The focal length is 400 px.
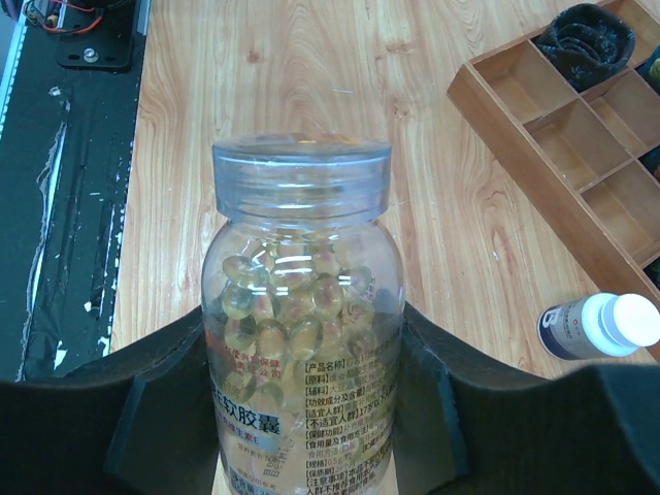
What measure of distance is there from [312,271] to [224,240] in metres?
0.021

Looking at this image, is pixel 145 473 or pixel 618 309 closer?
pixel 145 473

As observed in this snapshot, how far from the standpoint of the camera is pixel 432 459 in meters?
0.074

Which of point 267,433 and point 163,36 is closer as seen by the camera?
point 267,433

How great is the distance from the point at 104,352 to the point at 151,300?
0.053 m

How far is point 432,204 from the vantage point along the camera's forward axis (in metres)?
0.405

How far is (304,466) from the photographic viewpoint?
9.2 centimetres

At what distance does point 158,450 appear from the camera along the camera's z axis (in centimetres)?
7.6

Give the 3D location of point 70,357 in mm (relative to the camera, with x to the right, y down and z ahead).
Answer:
(-207, 91, 321)

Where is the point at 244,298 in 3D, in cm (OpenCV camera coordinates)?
(-1.6, 1.1, 7.9)

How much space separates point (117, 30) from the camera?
0.418 meters

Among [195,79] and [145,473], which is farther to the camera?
[195,79]

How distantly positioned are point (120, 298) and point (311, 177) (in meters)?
0.323

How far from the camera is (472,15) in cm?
50.0

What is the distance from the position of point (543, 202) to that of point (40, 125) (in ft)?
1.639

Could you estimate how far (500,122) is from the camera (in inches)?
15.87

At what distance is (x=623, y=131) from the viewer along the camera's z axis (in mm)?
461
